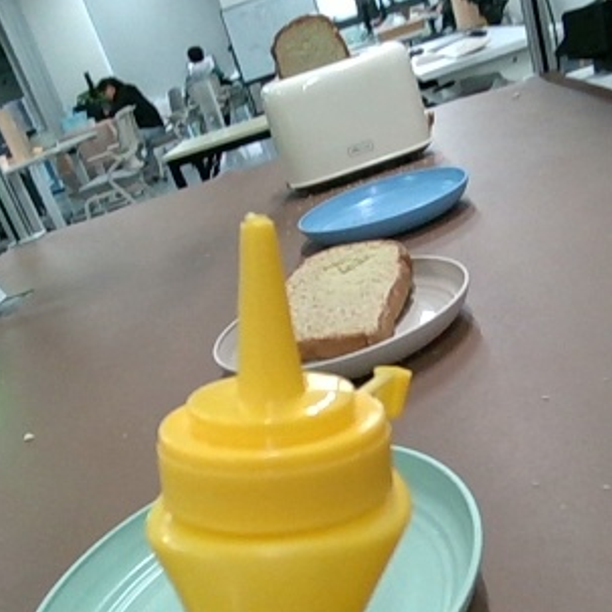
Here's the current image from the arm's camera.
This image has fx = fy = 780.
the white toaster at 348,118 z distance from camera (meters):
1.123
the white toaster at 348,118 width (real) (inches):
5.9
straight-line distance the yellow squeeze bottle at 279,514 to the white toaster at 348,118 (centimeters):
109.3
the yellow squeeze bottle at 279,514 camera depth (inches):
4.6
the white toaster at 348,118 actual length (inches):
8.8
